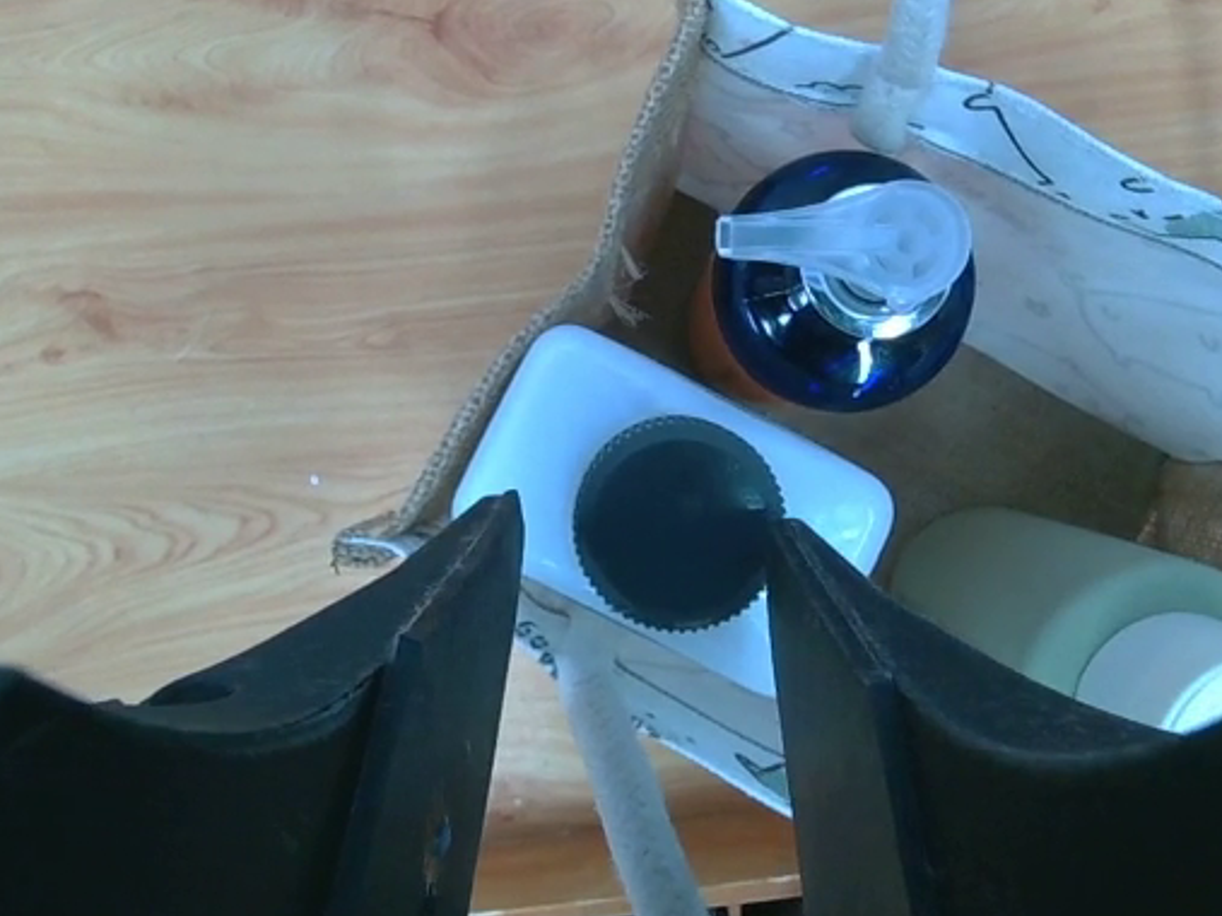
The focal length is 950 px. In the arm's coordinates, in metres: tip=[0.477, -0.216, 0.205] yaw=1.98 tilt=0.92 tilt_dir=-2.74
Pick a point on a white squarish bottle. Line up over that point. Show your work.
White squarish bottle: at (673, 526)
Spot straight below the gripper: (641, 528)
Gap right in the picture ≈ 0.005 m
Gap up in the picture ≈ 0.001 m
Picture right, in the arm's axes = (cos(yaw), sin(yaw)) = (cos(1.98), sin(1.98)) = (-0.398, 0.917)
Picture up, in the arm's axes = (-sin(yaw), cos(yaw)) = (-0.917, -0.398)
Move = gap right * picture right + gap up * picture up = 0.005 * (-0.398, 0.917) + 0.001 * (-0.917, -0.398) = (-0.003, 0.004) m
New position = tip + move = (0.477, -0.216) + (-0.003, 0.004) = (0.474, -0.212) m
Distance to move = sqrt((-0.003)^2 + 0.004^2) = 0.005 m
Lined up before moving (within 0.02 m)? 0.005 < 0.02, so yes
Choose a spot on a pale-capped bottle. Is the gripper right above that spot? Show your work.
Pale-capped bottle: at (1114, 632)
Spot straight below the gripper: (641, 528)
Gap right in the picture ≈ 0.105 m
Gap up in the picture ≈ -0.025 m
Picture right, in the arm's axes = (cos(yaw), sin(yaw)) = (cos(1.98), sin(1.98)) = (-0.398, 0.917)
Picture up, in the arm's axes = (-sin(yaw), cos(yaw)) = (-0.917, -0.398)
Move = gap right * picture right + gap up * picture up = 0.105 * (-0.398, 0.917) + (-0.025) * (-0.917, -0.398) = (-0.019, 0.106) m
New position = tip + move = (0.477, -0.216) + (-0.019, 0.106) = (0.458, -0.110) m
Distance to move = sqrt((-0.019)^2 + 0.106^2) = 0.108 m
Lined up (within 0.02 m)? 0.108 >= 0.02, so no
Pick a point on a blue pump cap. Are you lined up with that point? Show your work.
Blue pump cap: at (844, 283)
Spot straight below the gripper: (641, 528)
Gap right in the picture ≈ 0.035 m
Gap up in the picture ≈ 0.043 m
Picture right, in the arm's axes = (cos(yaw), sin(yaw)) = (cos(1.98), sin(1.98)) = (-0.398, 0.917)
Picture up, in the arm's axes = (-sin(yaw), cos(yaw)) = (-0.917, -0.398)
Move = gap right * picture right + gap up * picture up = 0.035 * (-0.398, 0.917) + 0.043 * (-0.917, -0.398) = (-0.053, 0.015) m
New position = tip + move = (0.477, -0.216) + (-0.053, 0.015) = (0.424, -0.201) m
Distance to move = sqrt((-0.053)^2 + 0.015^2) = 0.055 m
Lined up (within 0.02 m)? 0.055 >= 0.02, so no
